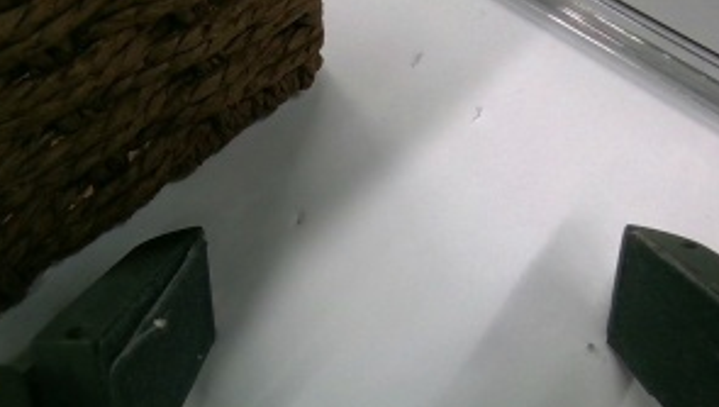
Can you estimate how far the worktop near x=430, y=176 is from the surface at x=303, y=225? A rough figure will do. 3cm
Estimate how far from the lens the worktop near x=430, y=176 is. A rough figure will do. Roughly 12cm.
Does the surface at x=698, y=310 lie beyond 12cm of the camera? (Y/N) N
How far is it from the surface at x=569, y=376 over to the surface at x=288, y=8? A rough figure will do. About 9cm.
Please give distance of the surface at x=698, y=310 from the surface at x=318, y=203. A rough figure will do. It comes to 7cm.
Distance of the surface at x=303, y=225 from the lens? A rough figure will do. 11cm or so.
